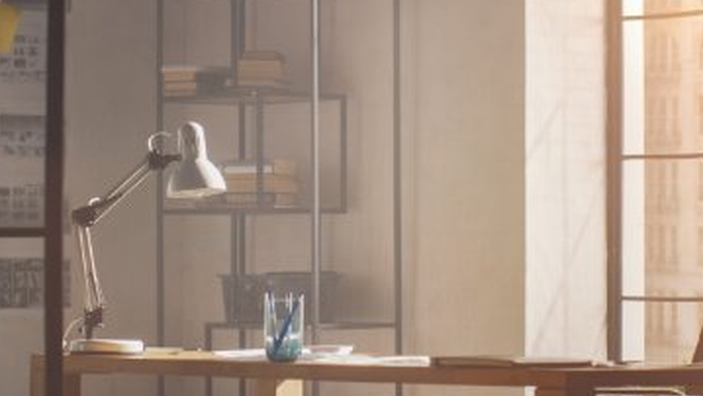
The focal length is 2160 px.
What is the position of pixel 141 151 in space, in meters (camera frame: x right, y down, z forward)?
(-0.85, -0.19, 8.79)

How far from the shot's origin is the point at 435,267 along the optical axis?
801 centimetres

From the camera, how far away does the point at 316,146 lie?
26.4 feet

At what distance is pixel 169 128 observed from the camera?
8.85 m

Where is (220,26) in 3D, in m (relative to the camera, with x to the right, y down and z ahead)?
(-0.53, -0.70, 8.83)

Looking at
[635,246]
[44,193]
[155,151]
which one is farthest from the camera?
[635,246]

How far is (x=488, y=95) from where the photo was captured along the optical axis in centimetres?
781

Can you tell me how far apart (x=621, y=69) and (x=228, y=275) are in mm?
1728

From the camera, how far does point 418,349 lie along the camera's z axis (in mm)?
8027

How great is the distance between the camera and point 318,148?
8.31m

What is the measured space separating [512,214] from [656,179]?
54cm

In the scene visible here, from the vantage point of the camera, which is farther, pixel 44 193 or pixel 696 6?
pixel 696 6

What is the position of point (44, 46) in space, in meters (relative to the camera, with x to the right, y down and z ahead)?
(-0.77, -0.38, 5.44)

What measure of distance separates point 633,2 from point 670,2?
0.18 metres

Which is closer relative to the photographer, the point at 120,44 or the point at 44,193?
the point at 44,193

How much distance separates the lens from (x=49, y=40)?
16.5ft

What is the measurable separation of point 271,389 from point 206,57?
2894 mm

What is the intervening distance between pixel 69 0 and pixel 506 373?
3905 millimetres

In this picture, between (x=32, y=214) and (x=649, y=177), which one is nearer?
(x=32, y=214)

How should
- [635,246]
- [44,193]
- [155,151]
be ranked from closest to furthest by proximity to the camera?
[44,193] → [155,151] → [635,246]

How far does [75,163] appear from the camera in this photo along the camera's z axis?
8.59 meters

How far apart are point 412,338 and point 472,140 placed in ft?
2.58

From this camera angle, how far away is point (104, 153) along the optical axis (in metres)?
8.67
